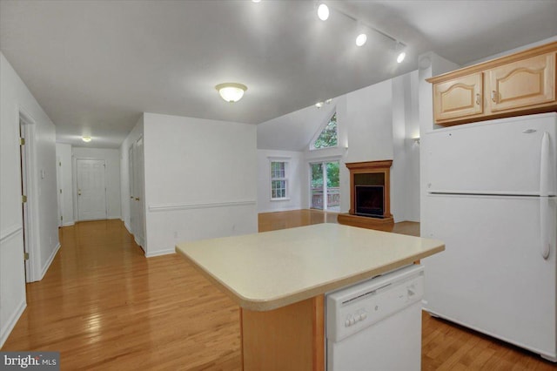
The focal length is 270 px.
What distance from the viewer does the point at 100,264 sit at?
4.20m

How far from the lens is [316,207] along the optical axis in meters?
10.8

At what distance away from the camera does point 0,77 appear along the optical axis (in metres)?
2.33

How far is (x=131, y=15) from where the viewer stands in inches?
74.2

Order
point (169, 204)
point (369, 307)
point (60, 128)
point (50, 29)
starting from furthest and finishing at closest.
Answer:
point (60, 128) > point (169, 204) > point (50, 29) > point (369, 307)

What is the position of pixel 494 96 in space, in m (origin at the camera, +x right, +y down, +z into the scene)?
(1.67, -0.69, 2.11)

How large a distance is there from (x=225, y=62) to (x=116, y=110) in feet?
8.72

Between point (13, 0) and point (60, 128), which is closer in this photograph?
point (13, 0)

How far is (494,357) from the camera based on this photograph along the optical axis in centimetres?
190

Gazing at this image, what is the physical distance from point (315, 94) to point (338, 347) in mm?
3400

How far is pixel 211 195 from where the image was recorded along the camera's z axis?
204 inches

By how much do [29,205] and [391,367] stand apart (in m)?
4.24

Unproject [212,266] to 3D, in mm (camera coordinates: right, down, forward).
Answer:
(-272, 337, 1126)

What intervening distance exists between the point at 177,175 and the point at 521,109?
4.54 m

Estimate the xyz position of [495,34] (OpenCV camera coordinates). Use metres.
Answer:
(1.84, -1.28, 2.31)

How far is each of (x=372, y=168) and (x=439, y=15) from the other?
576 centimetres

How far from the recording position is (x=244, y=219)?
221 inches

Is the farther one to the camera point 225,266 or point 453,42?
point 453,42

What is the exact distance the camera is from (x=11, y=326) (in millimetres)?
2324

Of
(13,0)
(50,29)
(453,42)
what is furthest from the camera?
(453,42)

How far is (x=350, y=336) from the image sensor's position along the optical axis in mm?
1037

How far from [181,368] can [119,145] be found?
322 inches

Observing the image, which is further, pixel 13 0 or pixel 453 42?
pixel 453 42
